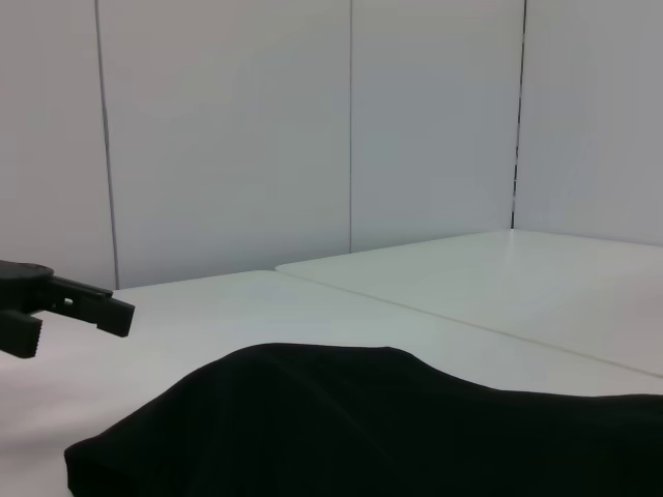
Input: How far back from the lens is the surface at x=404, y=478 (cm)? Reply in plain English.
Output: The range from the camera to the surface at x=404, y=478 is 31.7 centimeters.
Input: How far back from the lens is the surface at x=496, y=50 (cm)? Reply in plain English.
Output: The range from the camera to the surface at x=496, y=50 is 115.3 centimeters.
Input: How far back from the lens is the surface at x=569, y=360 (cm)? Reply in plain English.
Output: The range from the camera to the surface at x=569, y=360 is 52.1 centimeters.
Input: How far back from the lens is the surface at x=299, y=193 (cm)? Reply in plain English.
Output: The range from the camera to the surface at x=299, y=193 is 95.6 centimeters.
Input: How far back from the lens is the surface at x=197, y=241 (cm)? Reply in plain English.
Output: The range from the camera to the surface at x=197, y=241 is 86.4 centimeters.
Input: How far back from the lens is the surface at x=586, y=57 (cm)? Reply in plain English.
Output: The range from the camera to the surface at x=586, y=57 is 111.0 centimeters.
